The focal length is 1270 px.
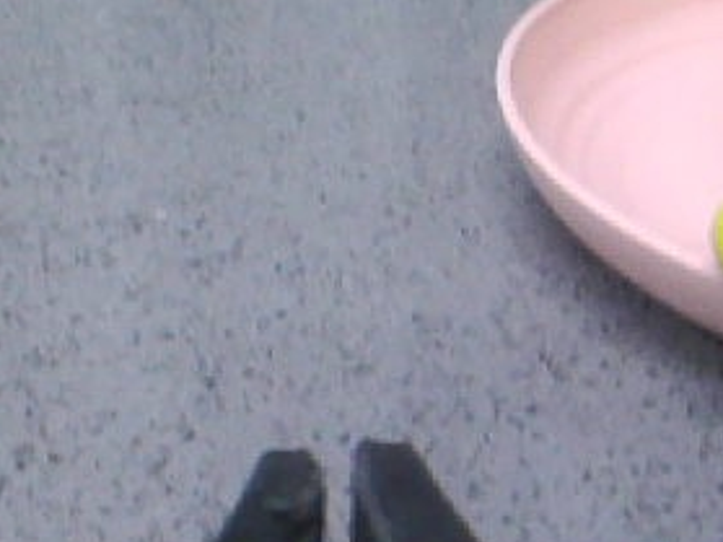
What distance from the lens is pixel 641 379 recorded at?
9.21 inches

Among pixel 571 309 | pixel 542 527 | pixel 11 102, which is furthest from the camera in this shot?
pixel 11 102

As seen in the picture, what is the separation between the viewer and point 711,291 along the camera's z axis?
0.711 ft

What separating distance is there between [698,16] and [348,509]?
0.27 metres

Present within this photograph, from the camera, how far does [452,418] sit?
22.5 cm

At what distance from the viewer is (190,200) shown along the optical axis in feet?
0.95

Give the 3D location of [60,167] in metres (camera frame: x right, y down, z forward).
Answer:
(-0.072, -0.025, 0.305)

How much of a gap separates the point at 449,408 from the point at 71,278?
0.09m

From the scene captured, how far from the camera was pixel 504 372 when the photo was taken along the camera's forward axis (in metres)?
0.24

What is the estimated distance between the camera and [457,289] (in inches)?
10.20

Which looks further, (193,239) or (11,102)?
(11,102)

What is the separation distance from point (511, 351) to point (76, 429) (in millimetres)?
81

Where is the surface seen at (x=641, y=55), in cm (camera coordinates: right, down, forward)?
(7.3, -5.6, 33.3)

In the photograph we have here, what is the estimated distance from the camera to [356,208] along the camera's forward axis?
11.32 inches

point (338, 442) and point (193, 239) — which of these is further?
point (193, 239)

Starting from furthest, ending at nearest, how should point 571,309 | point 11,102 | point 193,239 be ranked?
point 11,102 → point 193,239 → point 571,309

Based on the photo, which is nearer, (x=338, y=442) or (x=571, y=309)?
(x=338, y=442)

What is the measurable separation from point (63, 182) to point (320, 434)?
0.363 feet

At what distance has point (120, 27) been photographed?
0.38m

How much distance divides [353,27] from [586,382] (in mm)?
181

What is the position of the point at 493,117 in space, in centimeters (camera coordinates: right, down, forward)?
(3.4, -3.9, 32.8)

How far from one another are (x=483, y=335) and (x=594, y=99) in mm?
95

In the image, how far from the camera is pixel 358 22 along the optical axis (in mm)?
384
